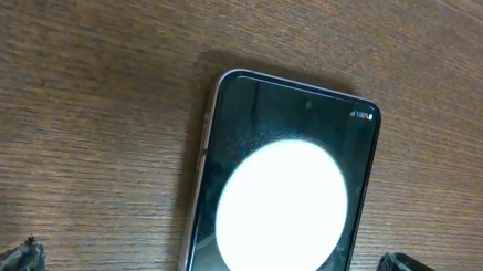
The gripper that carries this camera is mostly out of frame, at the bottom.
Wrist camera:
Question: Does the robot need to move its hand up or down, as its camera sees things, to point at the phone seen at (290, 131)?
Answer: up

Question: Which way to the phone from the tool tip, left or right?
Answer: right

